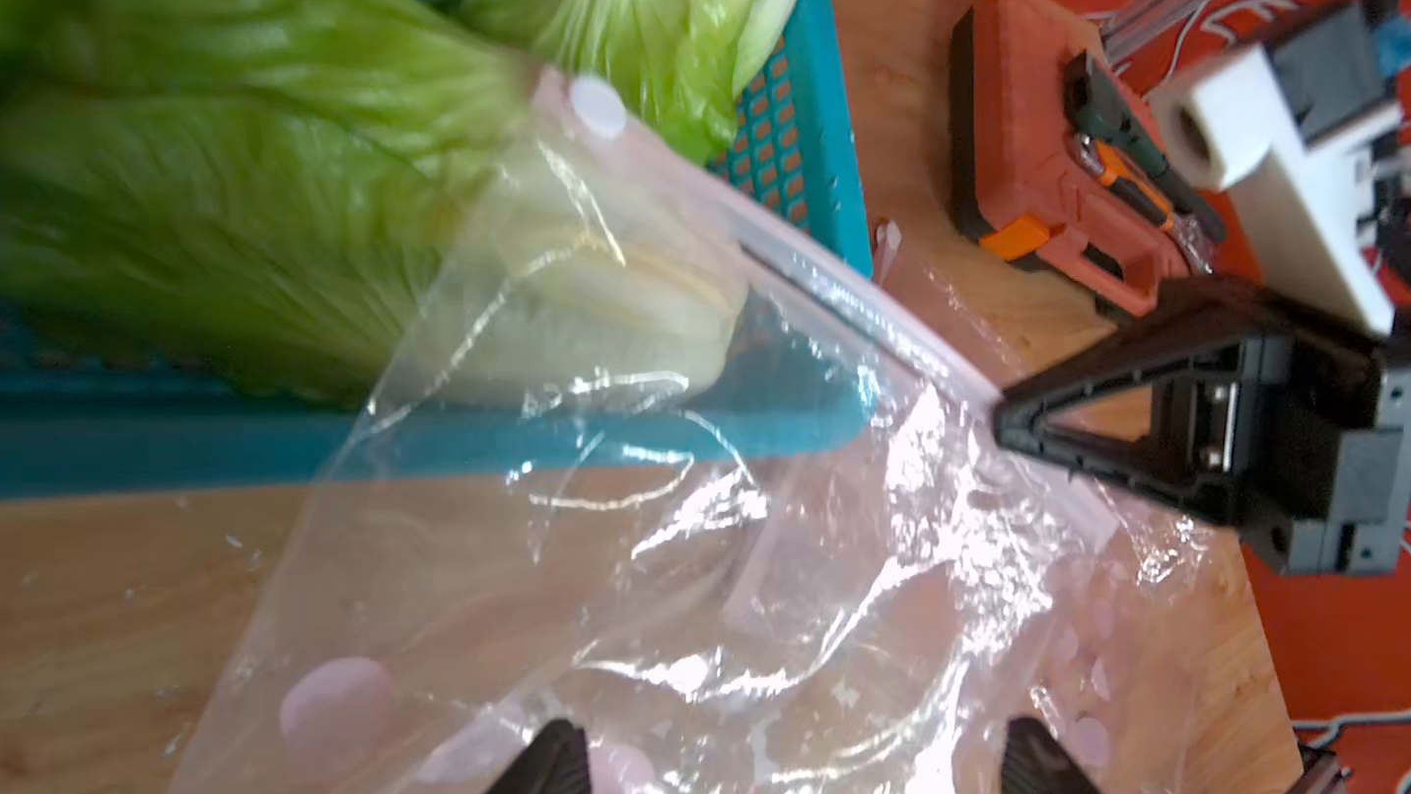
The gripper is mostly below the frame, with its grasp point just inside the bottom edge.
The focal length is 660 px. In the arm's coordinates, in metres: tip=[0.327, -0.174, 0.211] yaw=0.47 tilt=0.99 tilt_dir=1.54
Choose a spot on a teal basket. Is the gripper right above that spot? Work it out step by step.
Teal basket: pixel (145, 428)
Going straight down, the gripper lands at: (486, 683)
Gap right in the image ≈ -0.091 m
Gap up in the image ≈ 0.050 m
Image right, in the arm's axes = (cos(yaw), sin(yaw)) = (cos(0.47), sin(0.47)) = (0.892, 0.453)
Image up, in the arm's axes = (-sin(yaw), cos(yaw)) = (-0.453, 0.892)
Move = gap right * image right + gap up * image up = -0.091 * (0.892, 0.453) + 0.050 * (-0.453, 0.892) = (-0.104, 0.003) m
New position = tip + move = (0.327, -0.174) + (-0.104, 0.003) = (0.223, -0.171) m
Distance to move = sqrt((-0.104)^2 + 0.003^2) = 0.104 m
Lined up (within 0.02 m)? 0.104 >= 0.02, so no
